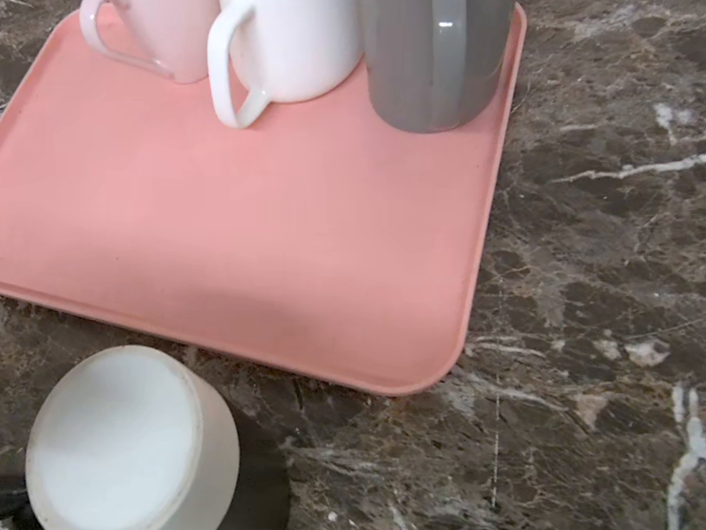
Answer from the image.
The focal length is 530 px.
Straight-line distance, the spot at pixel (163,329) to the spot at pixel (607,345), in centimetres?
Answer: 22.5 centimetres
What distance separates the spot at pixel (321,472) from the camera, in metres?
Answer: 0.252 metres
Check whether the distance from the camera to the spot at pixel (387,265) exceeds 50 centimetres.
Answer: no
